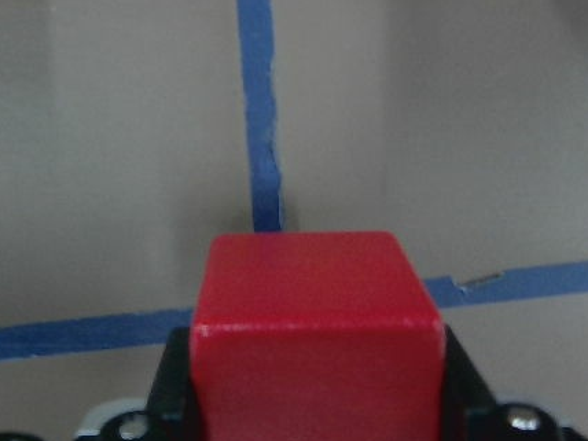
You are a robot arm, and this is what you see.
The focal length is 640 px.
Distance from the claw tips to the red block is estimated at 4 centimetres.
